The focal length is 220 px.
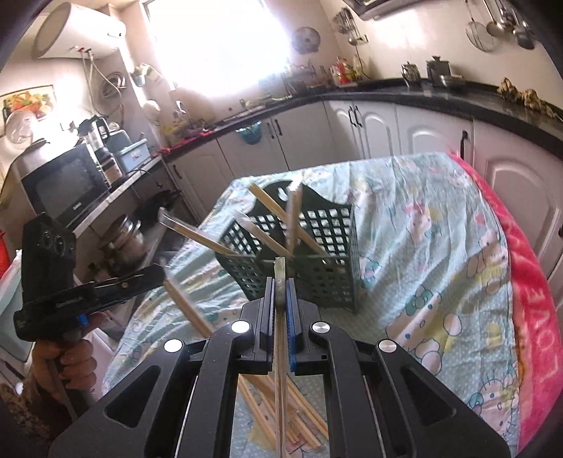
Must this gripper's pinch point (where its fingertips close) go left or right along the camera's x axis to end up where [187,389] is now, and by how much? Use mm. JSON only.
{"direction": "left", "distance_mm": 35}

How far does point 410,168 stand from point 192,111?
6.422 feet

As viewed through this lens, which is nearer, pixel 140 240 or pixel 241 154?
pixel 140 240

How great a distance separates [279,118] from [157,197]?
3.564 ft

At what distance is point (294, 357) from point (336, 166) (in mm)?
646

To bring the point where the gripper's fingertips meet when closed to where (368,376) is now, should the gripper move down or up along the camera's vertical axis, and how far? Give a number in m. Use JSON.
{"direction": "down", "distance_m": 0.020}

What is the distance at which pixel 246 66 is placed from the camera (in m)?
1.63

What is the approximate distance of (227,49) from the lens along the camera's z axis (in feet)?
4.94

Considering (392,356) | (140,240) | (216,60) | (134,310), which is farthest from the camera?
(216,60)

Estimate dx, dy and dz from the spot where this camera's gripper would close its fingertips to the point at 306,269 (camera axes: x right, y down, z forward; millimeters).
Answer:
(30, 7, 117)

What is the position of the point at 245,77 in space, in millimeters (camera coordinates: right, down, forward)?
(-329, -1483, 1684)

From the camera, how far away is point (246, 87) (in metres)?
1.73

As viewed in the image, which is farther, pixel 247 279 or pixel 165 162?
pixel 165 162

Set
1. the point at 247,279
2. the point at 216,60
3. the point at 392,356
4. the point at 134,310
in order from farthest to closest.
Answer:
the point at 216,60
the point at 134,310
the point at 247,279
the point at 392,356

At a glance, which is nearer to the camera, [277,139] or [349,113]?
[349,113]

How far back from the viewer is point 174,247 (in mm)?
1250

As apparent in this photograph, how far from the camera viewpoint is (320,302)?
0.947ft

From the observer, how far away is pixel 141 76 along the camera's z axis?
1.28 m

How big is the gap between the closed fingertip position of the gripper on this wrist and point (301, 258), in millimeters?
109

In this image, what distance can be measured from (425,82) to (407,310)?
1312 millimetres

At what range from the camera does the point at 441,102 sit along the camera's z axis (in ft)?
1.42

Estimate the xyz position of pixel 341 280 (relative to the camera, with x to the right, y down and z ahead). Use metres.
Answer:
(0.072, 0.058, 0.242)

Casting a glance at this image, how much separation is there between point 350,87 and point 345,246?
3.893 ft

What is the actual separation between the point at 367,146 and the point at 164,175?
1462 millimetres

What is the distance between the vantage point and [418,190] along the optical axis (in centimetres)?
41.2

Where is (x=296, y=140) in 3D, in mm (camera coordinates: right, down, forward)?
(123, -690, 1541)

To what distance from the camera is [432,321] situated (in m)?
0.21
